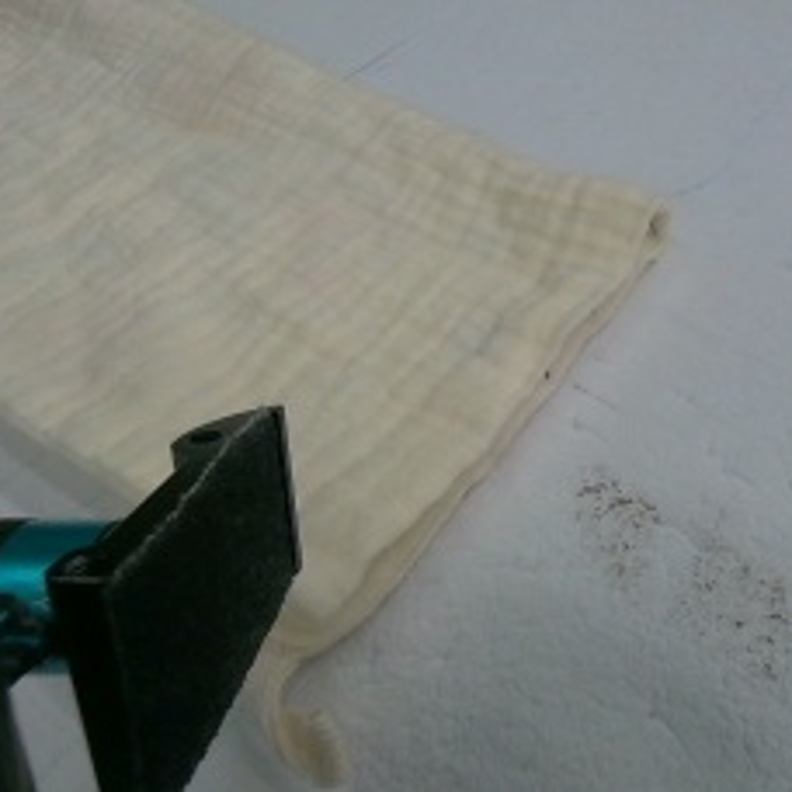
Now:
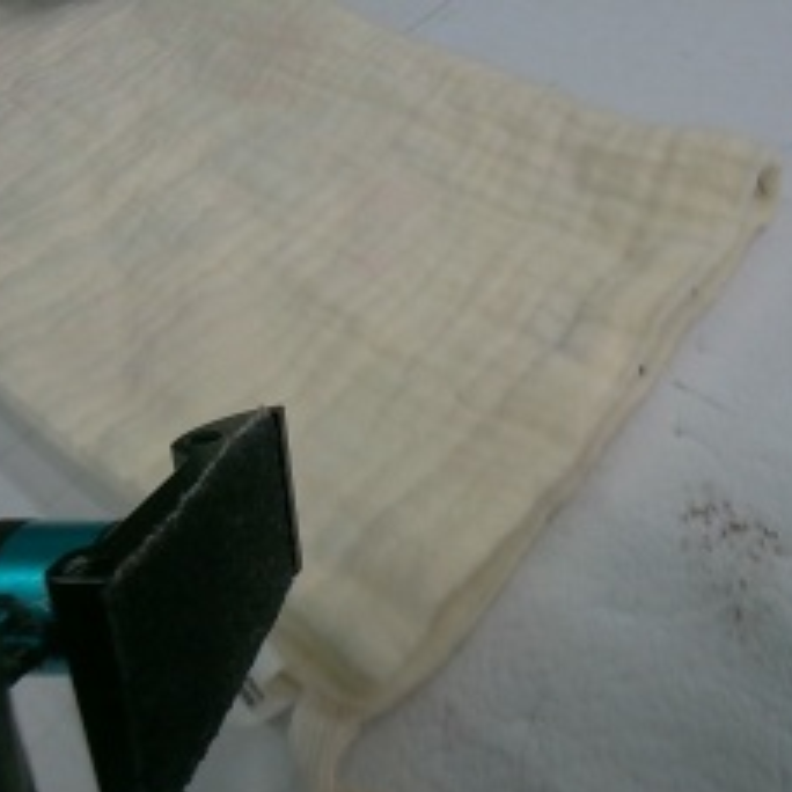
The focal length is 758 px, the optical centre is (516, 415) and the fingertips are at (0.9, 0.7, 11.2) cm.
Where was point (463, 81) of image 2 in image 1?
[401, 127]
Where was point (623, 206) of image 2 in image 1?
[537, 241]
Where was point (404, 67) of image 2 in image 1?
[348, 111]
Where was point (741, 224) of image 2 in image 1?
[635, 258]
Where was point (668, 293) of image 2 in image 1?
[572, 313]
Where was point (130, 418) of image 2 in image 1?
[91, 406]
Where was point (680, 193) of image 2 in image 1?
[585, 232]
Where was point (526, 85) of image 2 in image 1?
[456, 133]
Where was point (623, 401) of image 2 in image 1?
[531, 399]
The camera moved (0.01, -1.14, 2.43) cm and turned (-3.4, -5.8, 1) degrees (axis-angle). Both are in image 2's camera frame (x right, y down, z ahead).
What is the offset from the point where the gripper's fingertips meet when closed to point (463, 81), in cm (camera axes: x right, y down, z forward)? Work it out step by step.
In image 1: (401, 127)
Lens distortion: small
With the camera's turn undone = (401, 127) rotated by (3.4, 5.8, -1) degrees = (471, 79)
Shift in x = 471 - 463 = 8 px, too small to triangulate
Depth by eye ≈ 19.5 cm
Right of the camera = (x - centre x) × depth / focal length = (463 - 516) × 19.5 / 758 = -1.4 cm
Down from the camera = (y - centre y) × depth / focal length = (81 - 415) × 19.5 / 758 = -8.6 cm
From the fingertips = (right, down, depth) - fingertips = (-1.4, -8.6, 19.5) - (0.9, 0.7, 11.2) = (-2.3, -9.3, 8.3) cm
Between the fingers? no
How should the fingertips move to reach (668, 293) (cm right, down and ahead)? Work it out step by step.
In image 1: (572, 313)
Lens distortion: small
With the camera's turn undone = (572, 313) rotated by (3.4, 5.8, -1) degrees = (649, 263)
Shift in y = 263 - 293 = -30 px
Pixels from centre = 263 - 415 = -152 px
Depth = (focal length × move down - pixels from centre × move ahead) / shift = (758 × (-1.14) - (-152) × 2.43) / (-30) = (-864.12 - (-369.36)) / (-30) = -494.76 / (-30) = 16.5 cm
Right of the camera = (x - centre x) × depth / focal length = (668 - 516) × 16.5 / 758 = 3.3 cm
Down from the camera = (y - centre y) × depth / focal length = (293 - 415) × 16.5 / 758 = -2.7 cm
From the fingertips = (right, down, depth) - fingertips = (3.3, -2.7, 16.5) - (0.9, 0.7, 11.2) = (2.4, -3.4, 5.3) cm
Between the fingers? no
